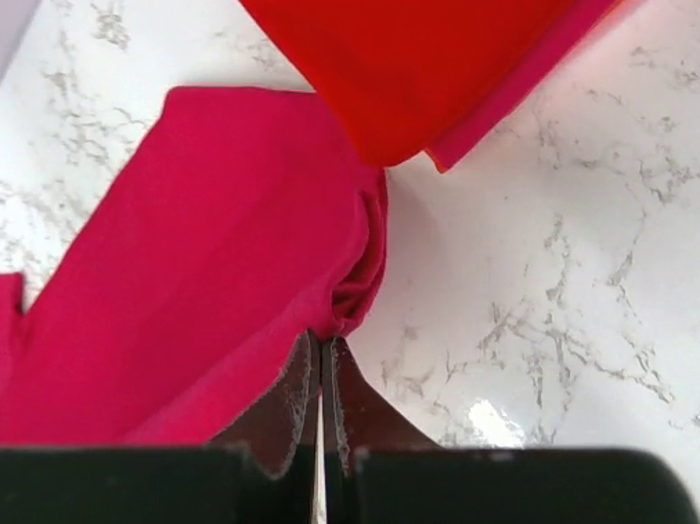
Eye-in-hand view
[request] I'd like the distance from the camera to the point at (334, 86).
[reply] That's 23.8 centimeters.
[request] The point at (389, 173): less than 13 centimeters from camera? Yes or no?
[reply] No.
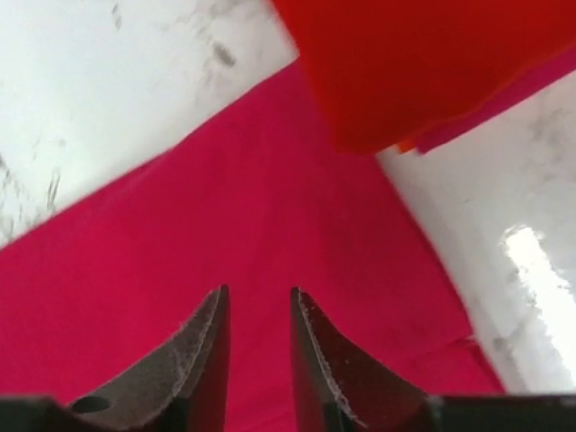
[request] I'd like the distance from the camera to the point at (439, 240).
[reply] That's 19.1 centimeters.
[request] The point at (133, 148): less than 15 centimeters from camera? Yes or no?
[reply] No.
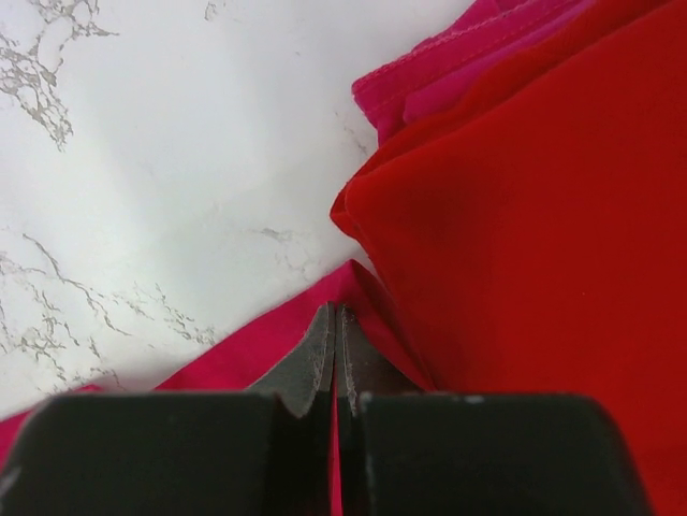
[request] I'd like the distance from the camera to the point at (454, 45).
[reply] That's 11.8 centimeters.
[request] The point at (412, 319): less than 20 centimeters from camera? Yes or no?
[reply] Yes.
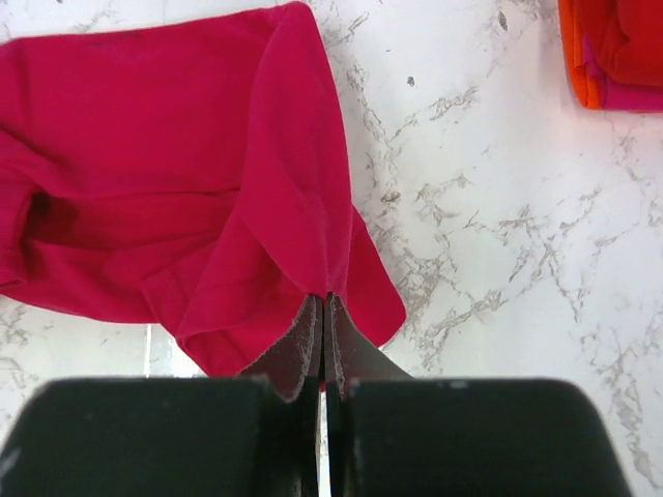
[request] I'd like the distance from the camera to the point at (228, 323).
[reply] That's 23.1 centimeters.
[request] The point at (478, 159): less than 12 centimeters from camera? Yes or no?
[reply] No.
